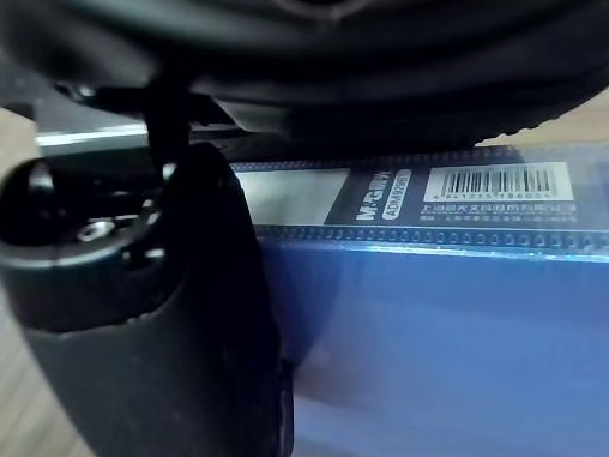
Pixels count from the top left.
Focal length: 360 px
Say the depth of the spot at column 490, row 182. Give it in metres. about 0.081 m
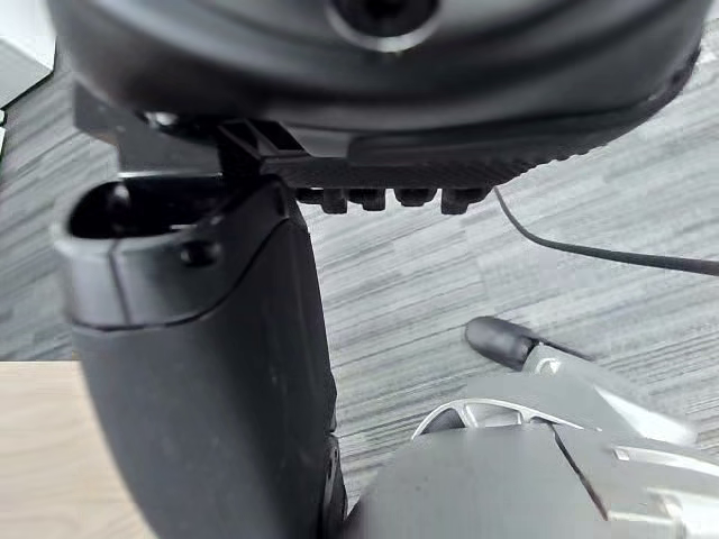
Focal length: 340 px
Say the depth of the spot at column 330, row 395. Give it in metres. about 0.065 m
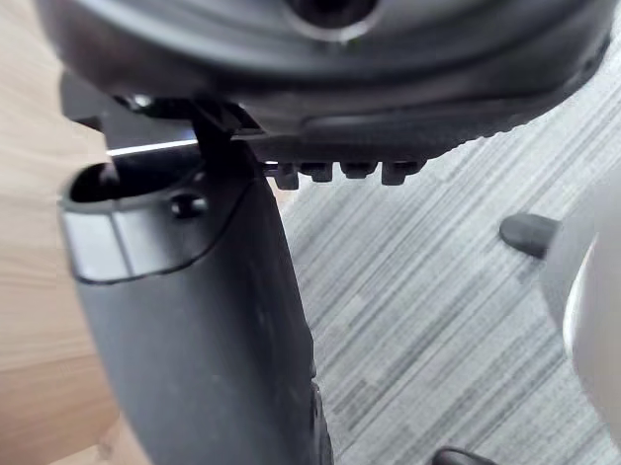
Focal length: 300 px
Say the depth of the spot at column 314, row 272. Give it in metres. about 0.652 m
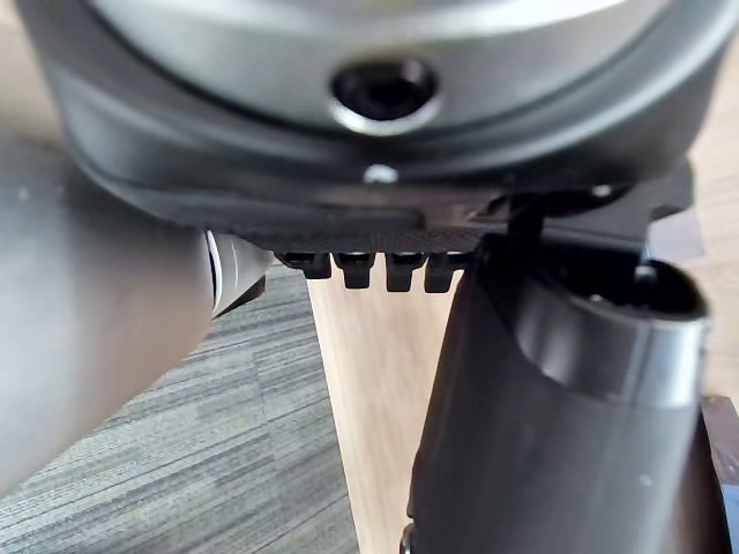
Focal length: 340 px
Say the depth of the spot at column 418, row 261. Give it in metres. about 0.126 m
